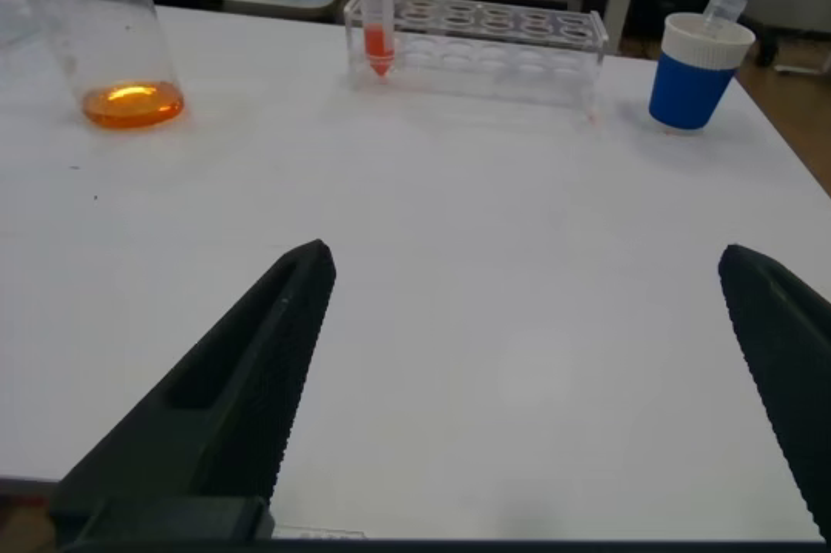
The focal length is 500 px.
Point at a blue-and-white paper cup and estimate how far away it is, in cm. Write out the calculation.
Position in the image: (700, 60)
Edge pixels: (685, 128), (708, 36)
Size in the image = sqrt((708 - 685)^2 + (128 - 36)^2) = 95 px
Real size ≈ 8.5 cm
Depth = focal length * real size / size in the image = 500 * 8.5 / 95 = 44.7 cm
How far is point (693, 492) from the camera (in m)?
0.230
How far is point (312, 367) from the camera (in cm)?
25.8
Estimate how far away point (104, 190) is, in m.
0.345
